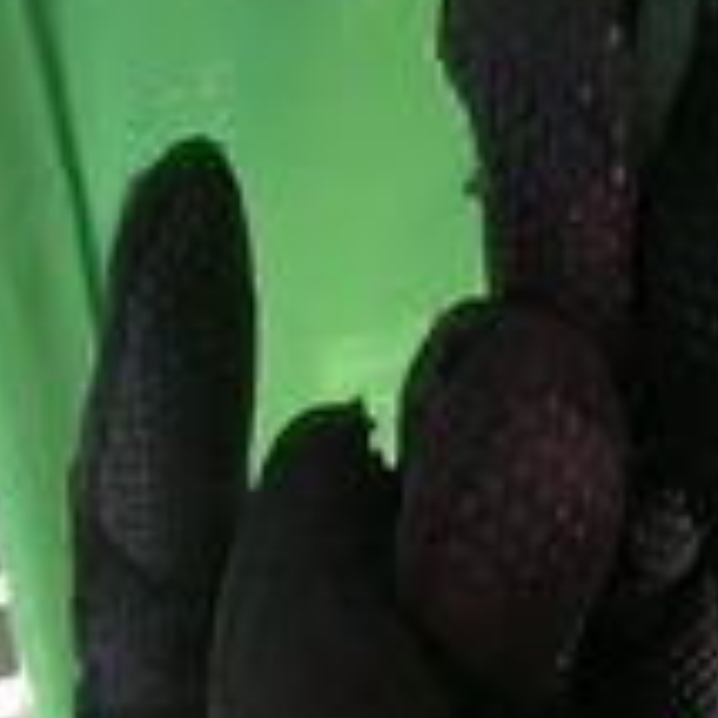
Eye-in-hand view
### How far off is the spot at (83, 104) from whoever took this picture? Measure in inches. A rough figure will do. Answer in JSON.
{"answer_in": 49}

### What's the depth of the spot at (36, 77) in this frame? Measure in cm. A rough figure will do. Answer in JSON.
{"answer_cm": 127}

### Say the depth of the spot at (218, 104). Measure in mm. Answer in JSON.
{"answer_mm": 1211}

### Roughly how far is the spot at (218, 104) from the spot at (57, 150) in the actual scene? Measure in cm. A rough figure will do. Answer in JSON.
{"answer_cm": 26}

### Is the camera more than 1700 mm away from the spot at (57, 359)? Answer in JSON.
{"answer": false}

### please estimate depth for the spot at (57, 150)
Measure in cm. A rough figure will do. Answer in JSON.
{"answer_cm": 127}

